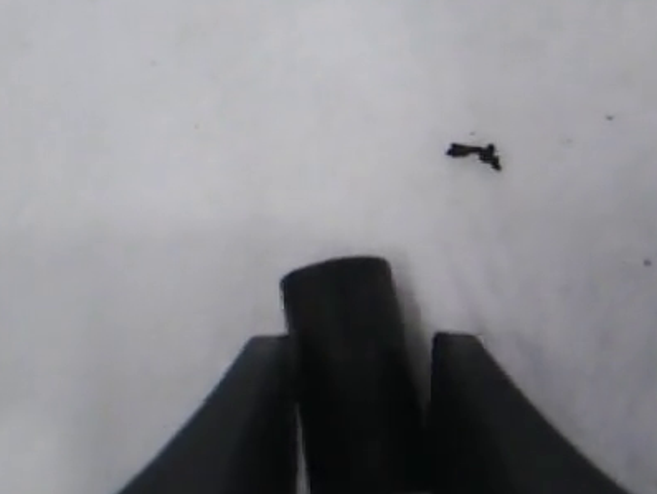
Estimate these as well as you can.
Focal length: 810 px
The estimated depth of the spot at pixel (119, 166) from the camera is 15.3 centimetres.
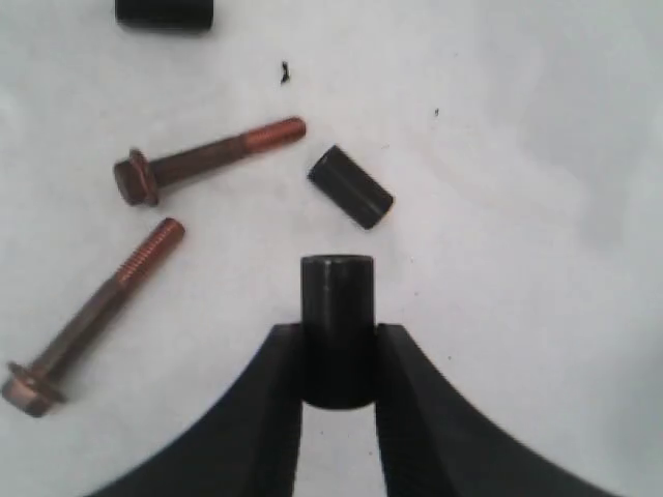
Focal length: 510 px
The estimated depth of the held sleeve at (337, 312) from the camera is 10.6 centimetres.
